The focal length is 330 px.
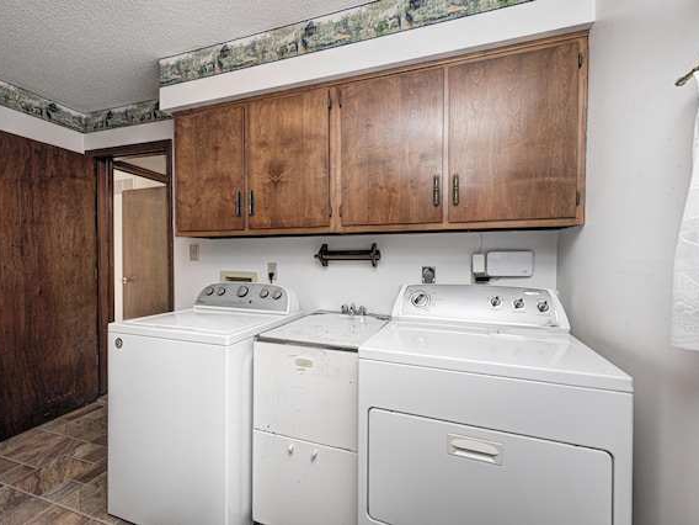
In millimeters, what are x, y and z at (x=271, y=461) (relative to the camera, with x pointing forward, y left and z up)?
(1403, 340, -858)

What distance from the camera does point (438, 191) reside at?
151 centimetres

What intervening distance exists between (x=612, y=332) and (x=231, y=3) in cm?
217

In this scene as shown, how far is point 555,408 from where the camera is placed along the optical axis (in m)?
0.93

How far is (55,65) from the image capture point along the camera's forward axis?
2.08 m

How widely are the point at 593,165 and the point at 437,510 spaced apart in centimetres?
136

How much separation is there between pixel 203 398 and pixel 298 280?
0.92m

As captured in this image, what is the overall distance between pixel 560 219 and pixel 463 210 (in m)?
0.38

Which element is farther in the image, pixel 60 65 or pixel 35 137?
pixel 35 137

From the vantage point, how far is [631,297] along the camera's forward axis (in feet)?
3.39

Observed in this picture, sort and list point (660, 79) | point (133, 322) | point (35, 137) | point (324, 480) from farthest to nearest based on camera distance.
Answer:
point (35, 137), point (133, 322), point (324, 480), point (660, 79)

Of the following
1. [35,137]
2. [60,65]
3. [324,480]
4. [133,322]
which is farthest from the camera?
[35,137]

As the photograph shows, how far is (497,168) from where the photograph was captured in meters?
1.44

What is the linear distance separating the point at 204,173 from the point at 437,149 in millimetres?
1321

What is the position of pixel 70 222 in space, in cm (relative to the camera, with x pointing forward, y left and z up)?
(253, 222, 32)

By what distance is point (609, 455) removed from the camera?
886 mm

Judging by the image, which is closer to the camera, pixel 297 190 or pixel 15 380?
pixel 297 190

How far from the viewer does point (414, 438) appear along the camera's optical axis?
3.48 ft

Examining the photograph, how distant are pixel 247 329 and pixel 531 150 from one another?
145cm

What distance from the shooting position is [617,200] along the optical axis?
1.13 metres

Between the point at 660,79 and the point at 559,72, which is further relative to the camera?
the point at 559,72

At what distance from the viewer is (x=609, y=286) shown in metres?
1.17

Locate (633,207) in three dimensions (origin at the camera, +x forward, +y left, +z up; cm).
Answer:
(104, -87, 17)
